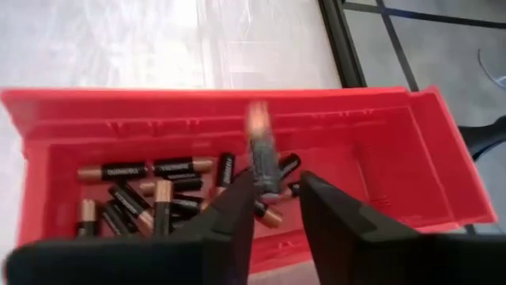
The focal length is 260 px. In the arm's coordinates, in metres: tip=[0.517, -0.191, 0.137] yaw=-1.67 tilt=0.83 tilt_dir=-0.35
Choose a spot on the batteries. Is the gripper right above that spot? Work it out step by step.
Batteries: at (163, 203)
Where the gripper would land: (226, 223)
Offset right in the image: about -0.052 m
Offset up in the image: about 0.010 m
Image right, in the arm's axes = (cos(yaw), sin(yaw)) = (cos(-1.67), sin(-1.67)) = (-0.099, -0.995)
Image up, in the arm's axes = (-sin(yaw), cos(yaw)) = (0.995, -0.099)
Move = offset right * image right + offset up * image up = -0.052 * (-0.099, -0.995) + 0.010 * (0.995, -0.099) = (0.015, 0.051) m
New position = tip + move = (0.517, -0.191) + (0.015, 0.051) = (0.532, -0.140) m
Length of the move = sqrt(0.015^2 + 0.051^2) = 0.053 m
Lined up (within 0.02 m)? 0.053 >= 0.02, so no
